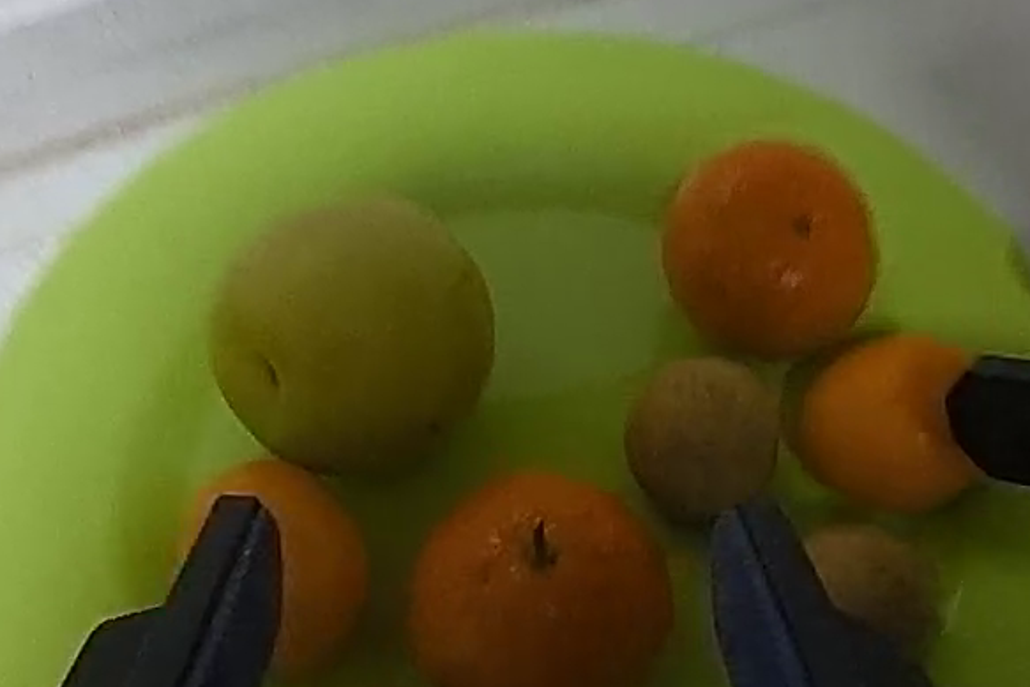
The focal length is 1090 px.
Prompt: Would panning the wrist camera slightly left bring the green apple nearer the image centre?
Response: yes

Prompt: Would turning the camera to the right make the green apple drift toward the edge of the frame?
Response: yes

